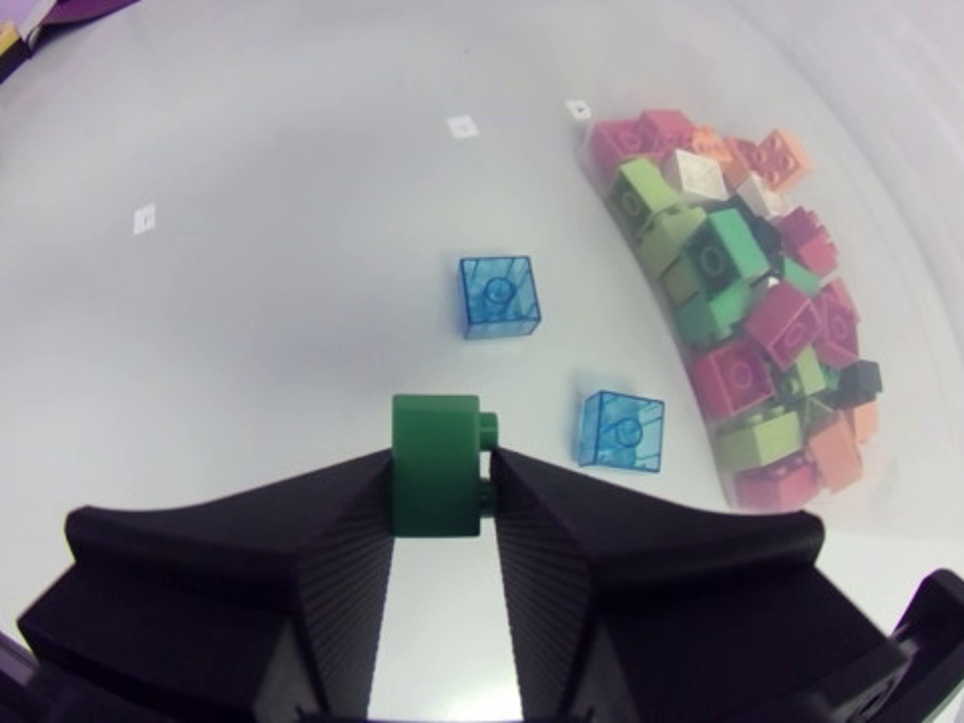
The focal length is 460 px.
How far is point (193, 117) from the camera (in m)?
0.248
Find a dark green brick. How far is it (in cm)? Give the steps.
Pixel: (432, 466)
Endpoints: (443, 394), (443, 537)
Span in the image = 537 − 394 = 143 px
Physical span ≈ 3.3 cm
Depth = focal length × physical span ÷ span in the image = 460 × 3.3 ÷ 143 = 10.6 cm
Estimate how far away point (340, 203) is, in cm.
22.9
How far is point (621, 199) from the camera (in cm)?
22.1
